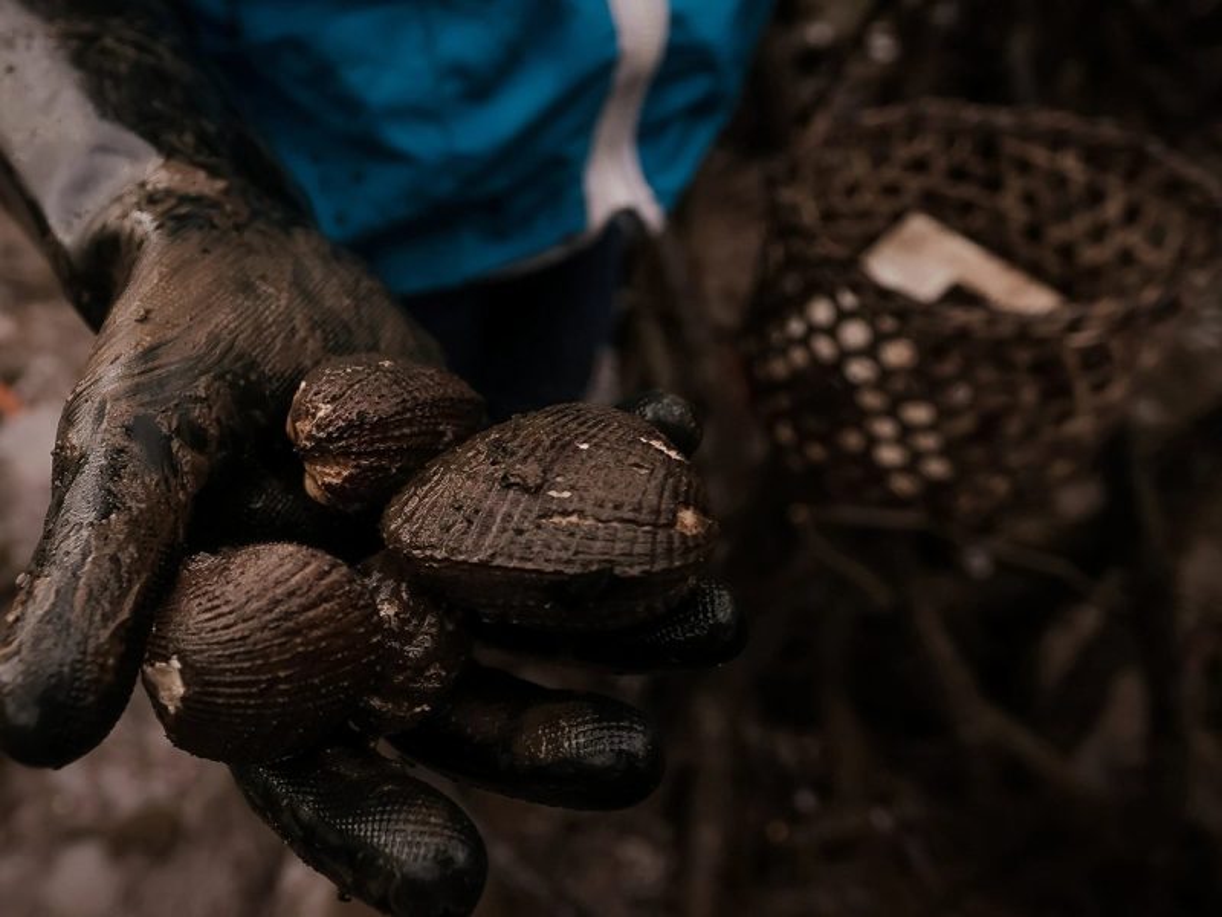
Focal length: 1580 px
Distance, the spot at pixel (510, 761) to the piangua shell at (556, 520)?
~5.3 centimetres
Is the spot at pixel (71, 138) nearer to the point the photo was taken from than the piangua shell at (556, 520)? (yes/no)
No
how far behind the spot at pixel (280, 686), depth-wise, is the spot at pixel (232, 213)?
~5.9 centimetres
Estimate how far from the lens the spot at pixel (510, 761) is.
~34.0 centimetres
